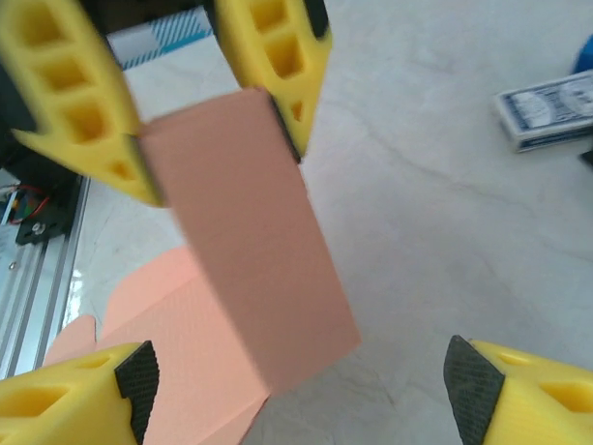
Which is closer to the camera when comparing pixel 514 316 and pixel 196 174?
pixel 196 174

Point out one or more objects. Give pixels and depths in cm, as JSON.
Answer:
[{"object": "blue-and-white card pack", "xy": [557, 106], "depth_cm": 33.1}]

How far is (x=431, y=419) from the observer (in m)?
0.241

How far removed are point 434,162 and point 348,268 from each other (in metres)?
0.135

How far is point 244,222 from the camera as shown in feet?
0.380

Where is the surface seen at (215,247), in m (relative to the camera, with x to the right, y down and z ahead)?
(-0.025, 0.007, 0.115)

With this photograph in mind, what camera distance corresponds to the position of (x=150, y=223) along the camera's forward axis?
0.417m

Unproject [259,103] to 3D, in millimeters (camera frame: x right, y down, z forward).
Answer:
(-10, -34, 108)

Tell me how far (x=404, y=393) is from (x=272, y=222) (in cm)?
19.4

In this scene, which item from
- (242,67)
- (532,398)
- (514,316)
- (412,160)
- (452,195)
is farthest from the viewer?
(412,160)

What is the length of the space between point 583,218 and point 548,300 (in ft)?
0.254

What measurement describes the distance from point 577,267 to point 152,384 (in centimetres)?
29.4

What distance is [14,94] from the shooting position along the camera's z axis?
9.2 centimetres

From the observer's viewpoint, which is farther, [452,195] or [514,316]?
[452,195]

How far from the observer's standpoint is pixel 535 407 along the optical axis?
6.1 centimetres

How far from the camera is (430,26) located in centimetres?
48.7

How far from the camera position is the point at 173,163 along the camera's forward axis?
105mm

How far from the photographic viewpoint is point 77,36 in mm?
93
